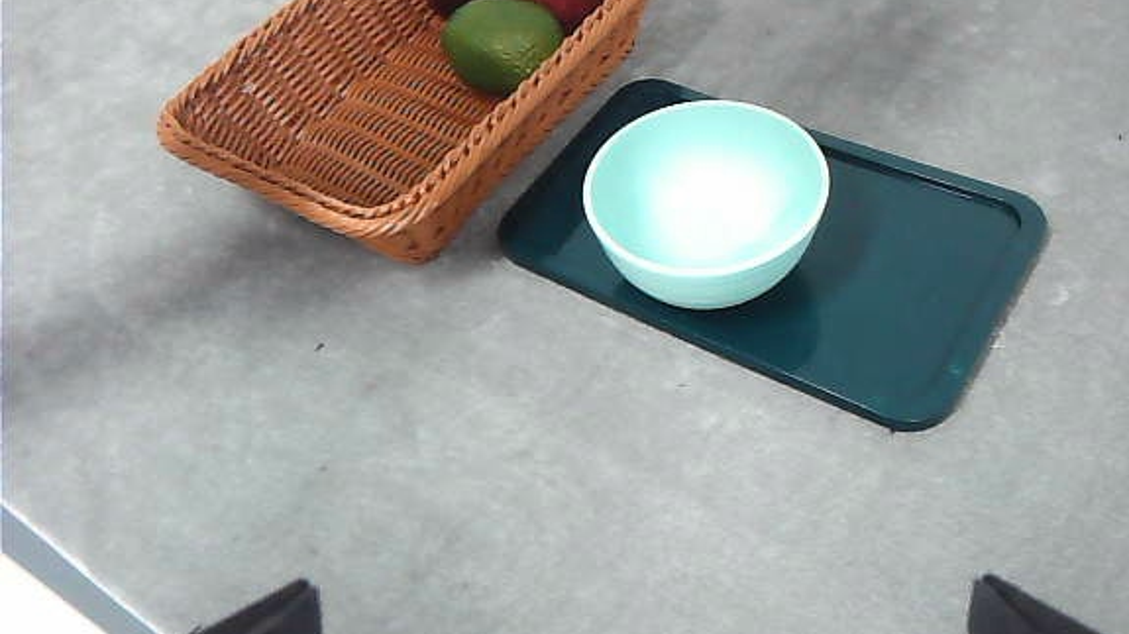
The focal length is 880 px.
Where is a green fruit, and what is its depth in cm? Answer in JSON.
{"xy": [495, 38], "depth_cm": 51.6}
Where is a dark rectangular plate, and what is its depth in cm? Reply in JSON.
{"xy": [884, 322], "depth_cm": 44.4}
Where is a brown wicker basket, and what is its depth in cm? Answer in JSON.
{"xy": [338, 112], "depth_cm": 56.5}
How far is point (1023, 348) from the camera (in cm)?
43.0
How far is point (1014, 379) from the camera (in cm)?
42.2
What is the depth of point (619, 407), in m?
0.44
